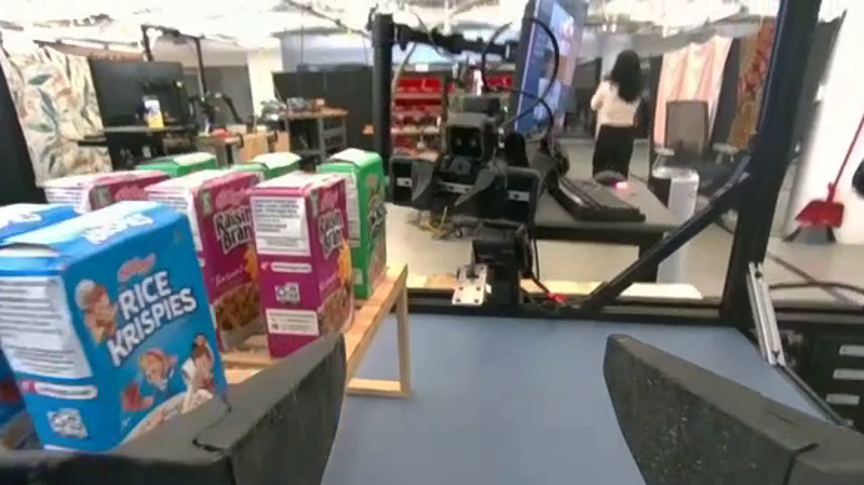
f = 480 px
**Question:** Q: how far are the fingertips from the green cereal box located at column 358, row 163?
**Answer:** Approx. 32.3 centimeters

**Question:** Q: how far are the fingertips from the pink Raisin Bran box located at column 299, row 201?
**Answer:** Approx. 21.7 centimeters

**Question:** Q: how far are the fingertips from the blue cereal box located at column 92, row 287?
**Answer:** Approx. 15.4 centimeters

